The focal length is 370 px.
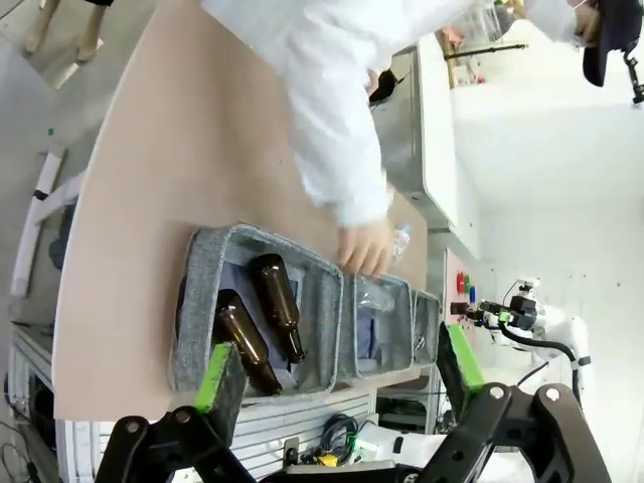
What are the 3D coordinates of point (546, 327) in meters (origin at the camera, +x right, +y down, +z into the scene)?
(0.657, 0.235, 0.910)

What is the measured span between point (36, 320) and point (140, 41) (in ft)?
3.368

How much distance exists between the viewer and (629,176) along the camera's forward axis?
2238mm

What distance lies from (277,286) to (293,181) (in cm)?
22.4

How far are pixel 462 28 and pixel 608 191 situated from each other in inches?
76.76

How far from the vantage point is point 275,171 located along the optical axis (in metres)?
0.624

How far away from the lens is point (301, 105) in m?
0.456

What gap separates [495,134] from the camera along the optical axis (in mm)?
2143

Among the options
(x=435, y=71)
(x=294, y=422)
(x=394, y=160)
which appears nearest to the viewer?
(x=294, y=422)

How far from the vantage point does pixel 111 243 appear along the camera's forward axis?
368 mm

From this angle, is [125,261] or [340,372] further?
[340,372]

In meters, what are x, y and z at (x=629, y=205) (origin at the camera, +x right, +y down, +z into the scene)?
(3.085, -0.413, 2.714)

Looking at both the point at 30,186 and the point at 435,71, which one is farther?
the point at 435,71

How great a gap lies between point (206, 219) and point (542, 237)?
360.1cm

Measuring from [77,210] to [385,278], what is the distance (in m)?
0.629

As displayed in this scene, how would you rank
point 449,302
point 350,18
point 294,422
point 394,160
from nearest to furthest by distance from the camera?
point 350,18 < point 294,422 < point 449,302 < point 394,160

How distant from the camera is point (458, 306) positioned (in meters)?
2.198

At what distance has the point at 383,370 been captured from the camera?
843mm

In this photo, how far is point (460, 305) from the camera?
2.256 meters

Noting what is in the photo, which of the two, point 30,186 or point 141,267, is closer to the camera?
point 141,267

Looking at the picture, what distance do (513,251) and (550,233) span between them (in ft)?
1.426

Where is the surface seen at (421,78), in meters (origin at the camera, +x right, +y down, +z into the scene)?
(0.467, -0.792, 1.556)

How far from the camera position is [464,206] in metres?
2.422
